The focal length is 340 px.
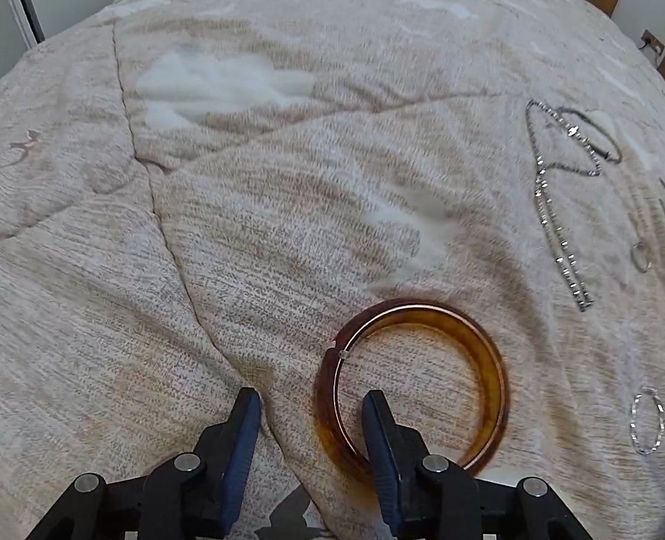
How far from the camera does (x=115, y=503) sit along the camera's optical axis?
0.053 meters

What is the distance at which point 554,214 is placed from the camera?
15.6 cm

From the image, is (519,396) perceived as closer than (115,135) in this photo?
Yes

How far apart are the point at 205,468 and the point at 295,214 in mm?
98

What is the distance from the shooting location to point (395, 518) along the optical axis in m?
0.061

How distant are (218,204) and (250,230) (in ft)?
0.063

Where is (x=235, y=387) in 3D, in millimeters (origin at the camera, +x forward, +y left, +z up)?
(102, 31, -38)

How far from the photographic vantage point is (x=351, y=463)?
0.097 m

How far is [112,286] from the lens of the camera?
0.367 ft

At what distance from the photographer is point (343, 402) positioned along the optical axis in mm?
107

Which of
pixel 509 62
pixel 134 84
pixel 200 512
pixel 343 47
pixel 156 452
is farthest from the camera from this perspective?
pixel 509 62

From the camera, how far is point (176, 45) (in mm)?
186

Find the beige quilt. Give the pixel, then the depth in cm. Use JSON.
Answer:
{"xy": [83, 265], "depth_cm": 11.4}

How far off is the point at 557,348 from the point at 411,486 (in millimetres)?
101

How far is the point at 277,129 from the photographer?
0.503 ft

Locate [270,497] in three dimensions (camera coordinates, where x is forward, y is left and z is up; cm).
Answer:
(8.8, 1.9, -7.0)

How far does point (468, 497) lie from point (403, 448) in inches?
0.94

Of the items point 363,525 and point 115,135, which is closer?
point 363,525
